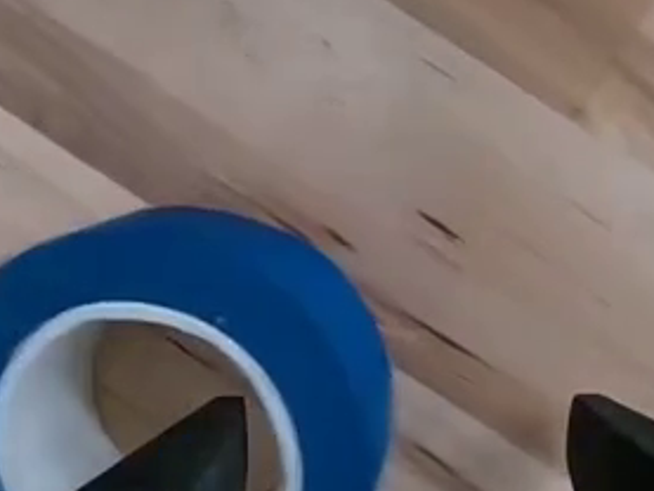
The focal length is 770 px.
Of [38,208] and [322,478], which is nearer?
[322,478]

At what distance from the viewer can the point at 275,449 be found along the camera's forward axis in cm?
12.1

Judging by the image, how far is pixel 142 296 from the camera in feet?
0.314

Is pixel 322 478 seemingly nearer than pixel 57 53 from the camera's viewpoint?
Yes

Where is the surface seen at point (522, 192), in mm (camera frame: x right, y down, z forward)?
(28, -7, 108)

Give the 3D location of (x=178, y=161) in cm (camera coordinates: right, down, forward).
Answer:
(-2.2, -1.2, 11.7)

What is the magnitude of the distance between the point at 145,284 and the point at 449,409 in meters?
0.050

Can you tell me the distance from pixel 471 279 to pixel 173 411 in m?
0.053

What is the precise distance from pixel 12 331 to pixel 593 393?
0.267 feet

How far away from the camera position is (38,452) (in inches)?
4.27

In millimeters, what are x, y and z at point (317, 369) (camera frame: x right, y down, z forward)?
(-1, 16, 96)

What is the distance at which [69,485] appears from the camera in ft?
0.367

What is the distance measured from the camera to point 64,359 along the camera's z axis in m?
0.113

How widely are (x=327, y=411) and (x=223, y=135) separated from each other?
0.147 feet

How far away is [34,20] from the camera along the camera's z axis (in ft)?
0.388

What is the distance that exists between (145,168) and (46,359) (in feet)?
0.106

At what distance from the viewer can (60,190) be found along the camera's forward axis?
0.399 ft

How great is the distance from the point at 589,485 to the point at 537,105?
0.169ft

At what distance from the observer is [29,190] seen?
0.403 feet

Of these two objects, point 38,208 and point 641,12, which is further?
point 38,208

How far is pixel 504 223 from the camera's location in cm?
10.9
